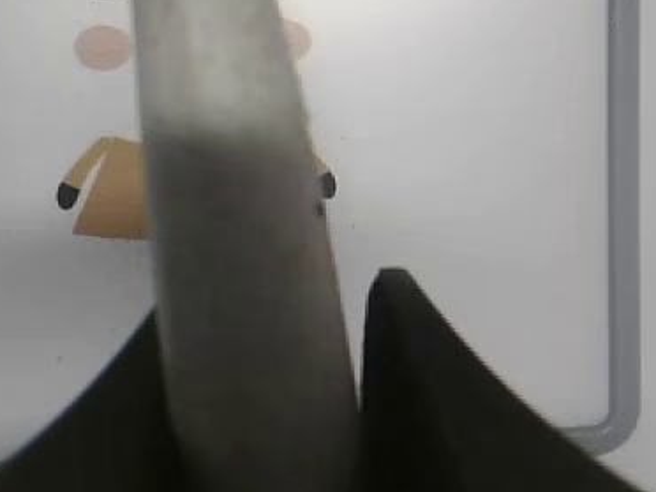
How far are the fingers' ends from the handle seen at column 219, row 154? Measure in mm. About 45 millimetres straight-line.
